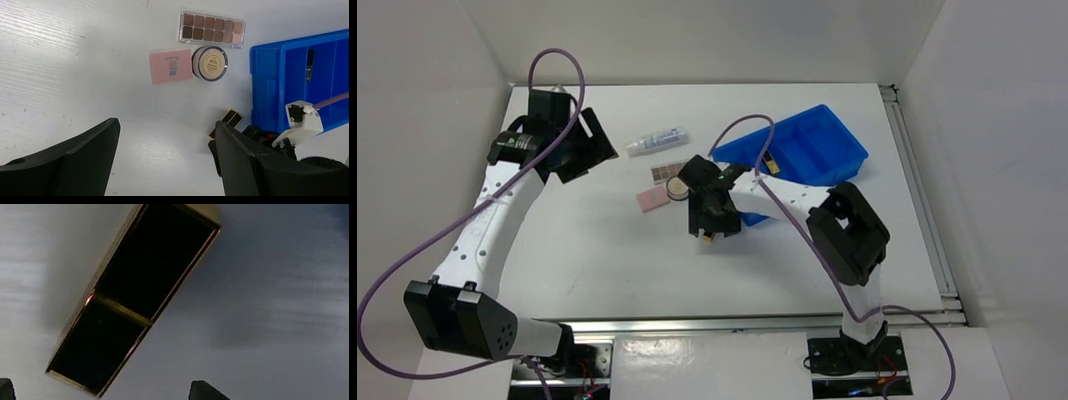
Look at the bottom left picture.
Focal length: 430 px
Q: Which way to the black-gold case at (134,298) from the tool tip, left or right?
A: right
